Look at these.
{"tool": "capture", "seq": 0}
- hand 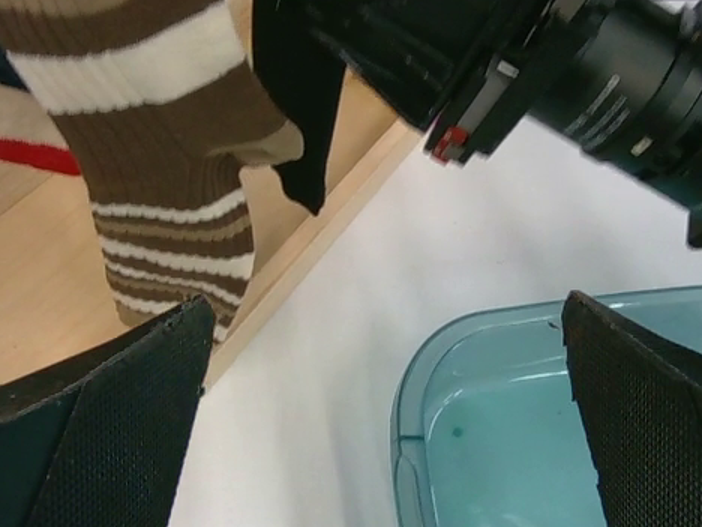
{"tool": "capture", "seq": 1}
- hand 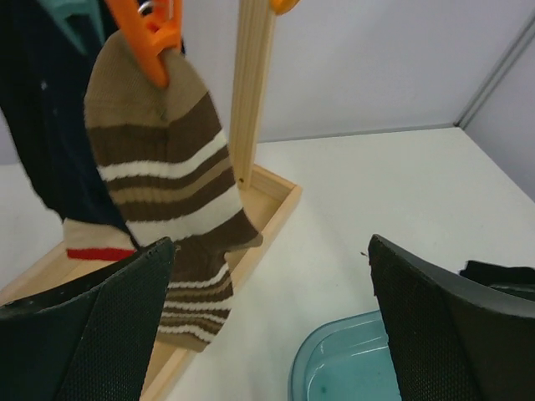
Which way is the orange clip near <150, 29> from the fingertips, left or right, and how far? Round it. left 5 cm
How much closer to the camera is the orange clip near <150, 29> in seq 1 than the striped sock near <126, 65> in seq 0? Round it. 3 cm
